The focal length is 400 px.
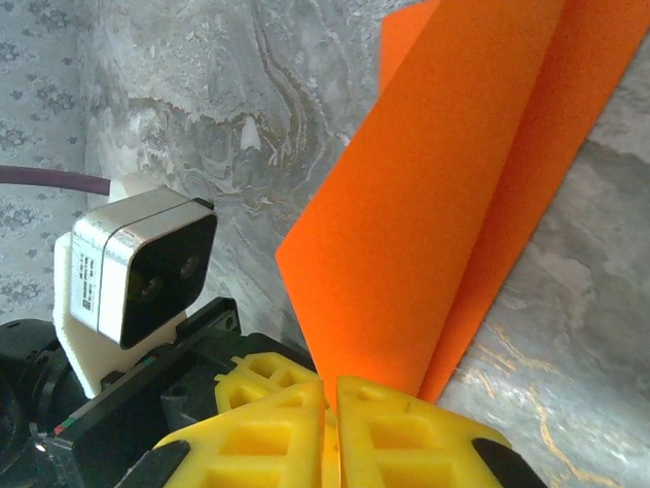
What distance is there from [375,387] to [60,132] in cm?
69.7

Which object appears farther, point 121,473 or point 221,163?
point 221,163

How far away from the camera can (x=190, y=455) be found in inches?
2.38

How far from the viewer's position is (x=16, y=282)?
60.8 centimetres

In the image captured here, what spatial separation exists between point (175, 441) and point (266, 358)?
0.322ft

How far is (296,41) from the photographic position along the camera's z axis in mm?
175

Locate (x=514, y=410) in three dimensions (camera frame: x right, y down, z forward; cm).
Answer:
(5.3, 4.7, 11.2)

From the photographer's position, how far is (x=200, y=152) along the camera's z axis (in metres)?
0.27

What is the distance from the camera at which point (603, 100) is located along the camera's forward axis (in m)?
0.09

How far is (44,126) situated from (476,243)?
690mm

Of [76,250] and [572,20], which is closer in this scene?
[572,20]

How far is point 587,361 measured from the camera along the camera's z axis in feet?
0.32

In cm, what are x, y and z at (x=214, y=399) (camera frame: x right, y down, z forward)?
(-3.8, 5.4, 13.8)

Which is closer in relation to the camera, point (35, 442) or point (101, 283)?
point (101, 283)

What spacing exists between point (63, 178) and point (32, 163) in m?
0.55

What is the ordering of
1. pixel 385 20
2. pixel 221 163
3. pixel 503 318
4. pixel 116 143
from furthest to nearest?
pixel 116 143 > pixel 221 163 > pixel 385 20 > pixel 503 318

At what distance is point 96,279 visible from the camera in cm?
11.6

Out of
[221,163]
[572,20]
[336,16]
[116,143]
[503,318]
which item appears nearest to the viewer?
[572,20]

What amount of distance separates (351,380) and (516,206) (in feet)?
0.20

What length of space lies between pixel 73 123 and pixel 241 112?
0.54 meters

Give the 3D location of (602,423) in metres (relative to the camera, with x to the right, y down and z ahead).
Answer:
(0.066, 0.043, 0.095)

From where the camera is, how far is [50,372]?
0.562 ft

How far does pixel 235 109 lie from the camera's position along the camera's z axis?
0.734 ft
